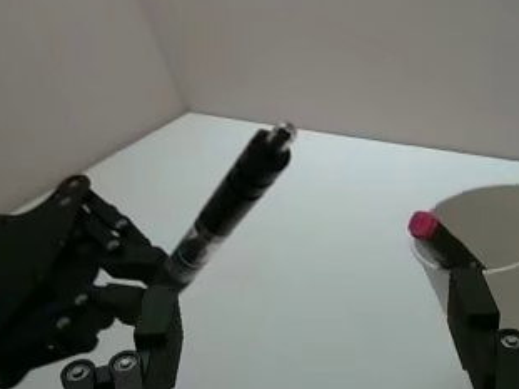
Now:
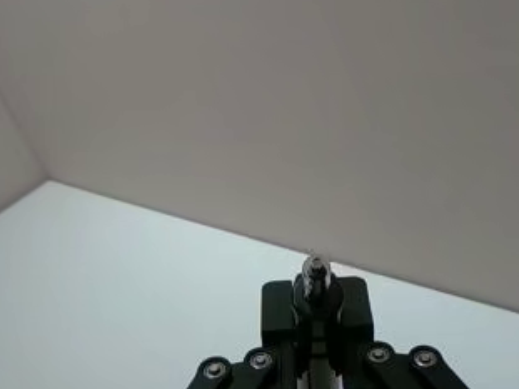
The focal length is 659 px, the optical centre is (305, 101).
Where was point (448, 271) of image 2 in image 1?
[513, 145]
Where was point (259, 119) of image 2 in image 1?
[363, 8]
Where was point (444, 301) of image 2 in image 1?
[510, 167]
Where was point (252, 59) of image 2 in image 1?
out of view
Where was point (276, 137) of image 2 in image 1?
[376, 24]
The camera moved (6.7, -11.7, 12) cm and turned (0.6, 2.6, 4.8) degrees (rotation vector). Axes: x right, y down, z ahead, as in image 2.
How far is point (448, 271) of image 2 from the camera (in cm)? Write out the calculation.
Same point in image 1: (513, 145)
Lens distortion: small
With the camera's turn undone = (513, 145) rotated by (-0.6, -2.6, -4.8) degrees = (484, 135)
Parallax in y = 135 - 271 = -136 px
Pixels from centre = 135 - 101 = 34 px
Depth = (focal length * move down - pixels from centre * move ahead) / parallax = (659 * (-11.7) - 34 * 12) / (-136) = (-7710.3 - 408) / (-136) = -8118.3 / (-136) = 59.7 cm
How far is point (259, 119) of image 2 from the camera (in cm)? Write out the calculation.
Same point in image 1: (363, 8)
Lens distortion: small
With the camera's turn undone = (363, 8) rotated by (-0.6, -2.6, -4.8) degrees = (325, 12)
Parallax in y = 12 - 119 = -107 px
Pixels from centre = 12 - 101 = -89 px
Depth = (focal length * move down - pixels from centre * move ahead) / parallax = (659 * (-11.7) - (-89) * 12) / (-107) = (-7710.3 - (-1068)) / (-107) = -6642.3 / (-107) = 62.1 cm
